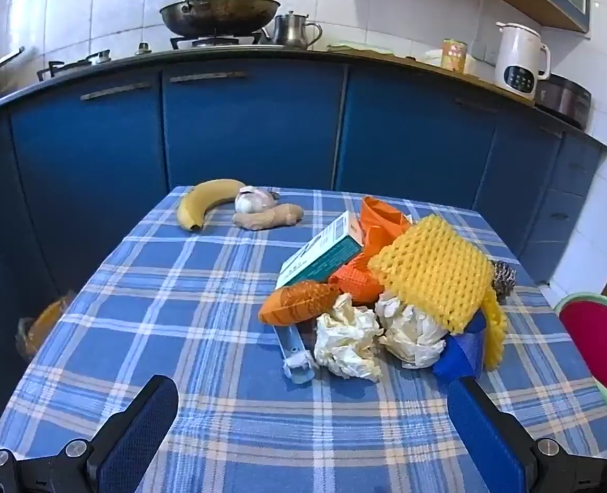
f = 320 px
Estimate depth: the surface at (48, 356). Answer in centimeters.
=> 20.6 centimeters
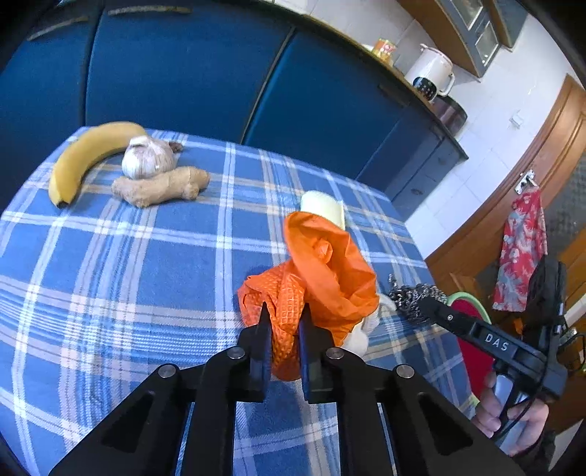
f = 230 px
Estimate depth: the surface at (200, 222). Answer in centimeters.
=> 18.0 centimeters
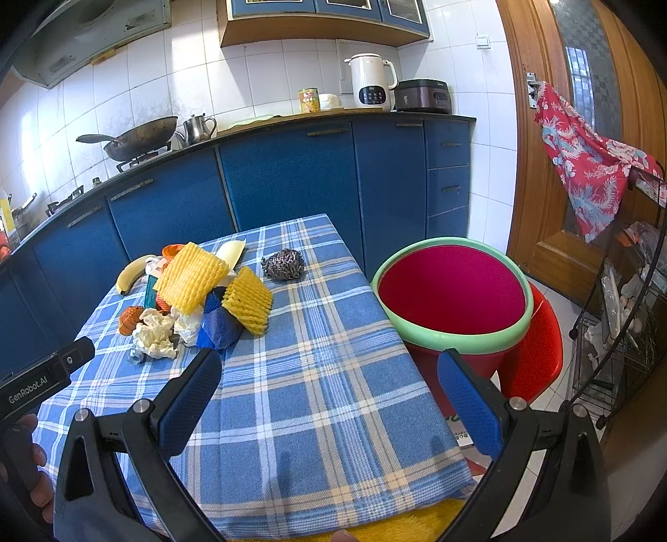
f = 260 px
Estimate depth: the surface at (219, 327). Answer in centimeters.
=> 24.2 centimeters
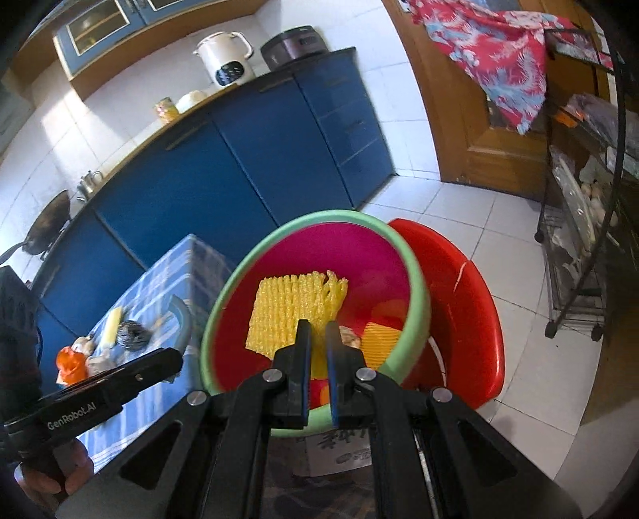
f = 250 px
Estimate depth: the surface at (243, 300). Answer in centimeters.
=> 31.4 centimeters
